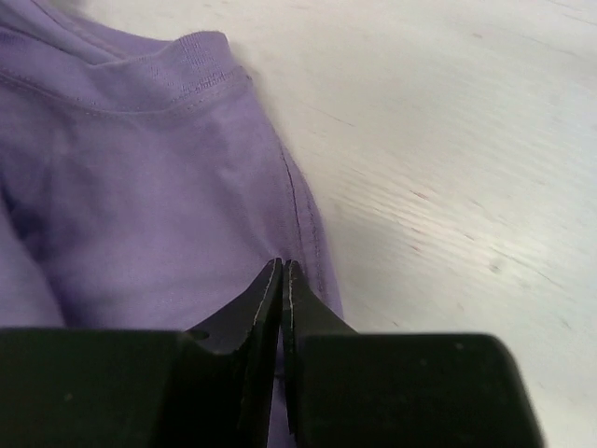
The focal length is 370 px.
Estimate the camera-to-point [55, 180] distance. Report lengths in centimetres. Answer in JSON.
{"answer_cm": 17.4}
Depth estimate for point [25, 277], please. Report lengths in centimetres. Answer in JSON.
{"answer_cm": 16.2}
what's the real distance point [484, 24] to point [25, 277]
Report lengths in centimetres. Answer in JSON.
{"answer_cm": 22.4}
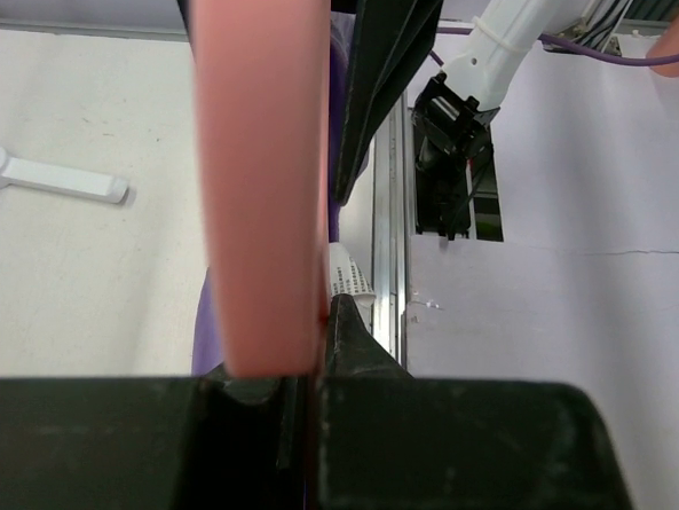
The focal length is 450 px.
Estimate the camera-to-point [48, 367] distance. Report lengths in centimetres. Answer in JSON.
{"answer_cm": 48.5}
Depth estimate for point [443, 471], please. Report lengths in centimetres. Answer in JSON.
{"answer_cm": 3.0}
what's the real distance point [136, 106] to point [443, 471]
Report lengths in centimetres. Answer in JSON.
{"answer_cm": 71.8}
